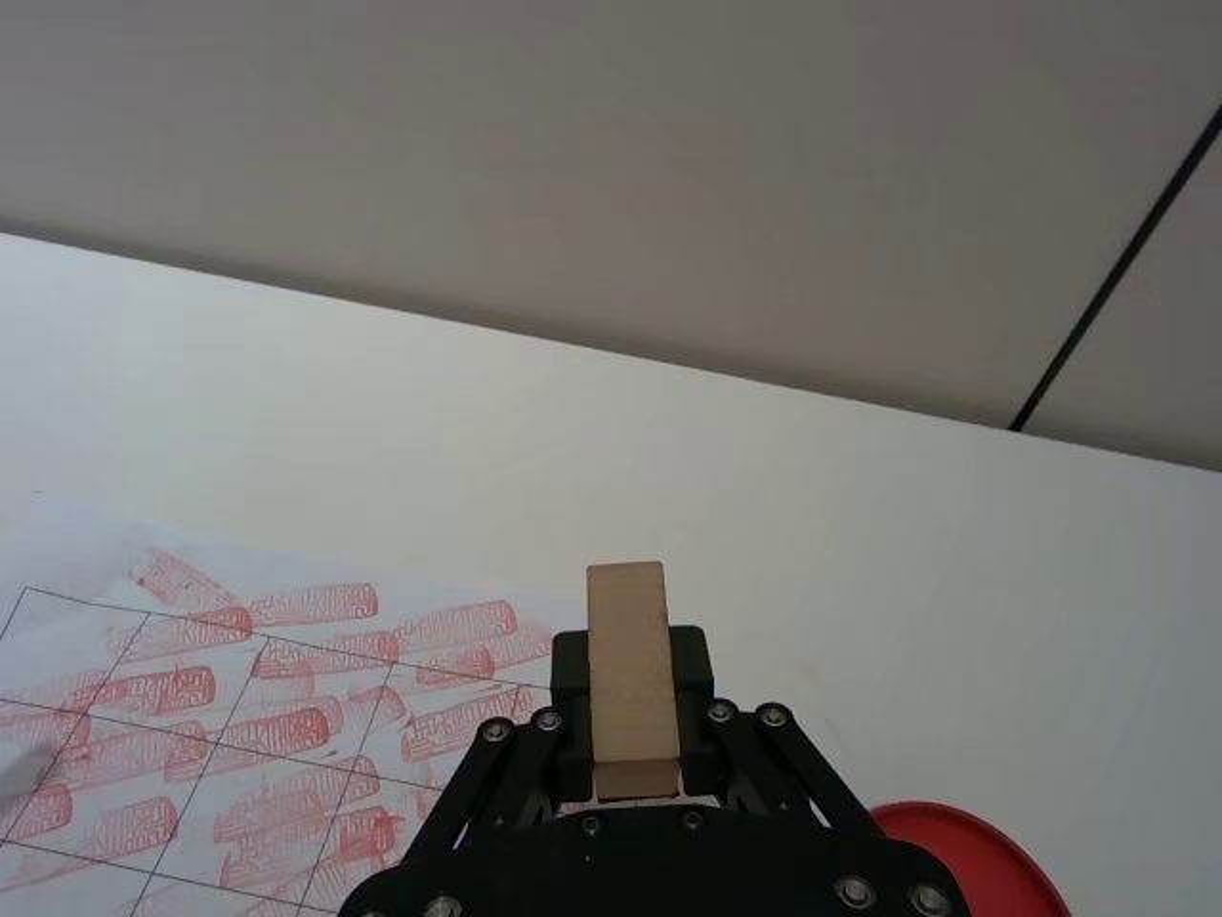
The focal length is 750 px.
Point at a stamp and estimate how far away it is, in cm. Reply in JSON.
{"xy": [329, 602], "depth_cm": 23.7}
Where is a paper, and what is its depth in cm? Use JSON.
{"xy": [235, 726], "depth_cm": 21.4}
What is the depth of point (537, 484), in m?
0.264
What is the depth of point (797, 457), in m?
0.273
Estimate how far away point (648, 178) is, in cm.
25.4
